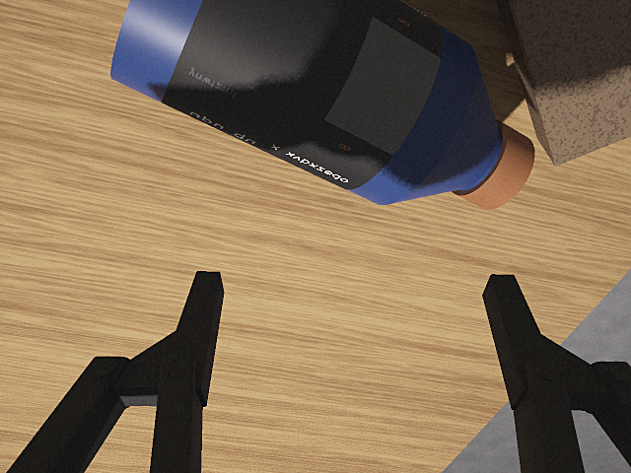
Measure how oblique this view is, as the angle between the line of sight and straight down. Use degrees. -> about 41°
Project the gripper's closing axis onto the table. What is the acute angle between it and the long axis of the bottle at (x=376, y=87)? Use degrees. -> about 29°
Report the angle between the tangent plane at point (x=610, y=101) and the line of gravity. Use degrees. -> about 90°
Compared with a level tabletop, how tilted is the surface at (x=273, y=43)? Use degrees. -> about 20°
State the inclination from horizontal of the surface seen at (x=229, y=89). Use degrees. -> about 10°
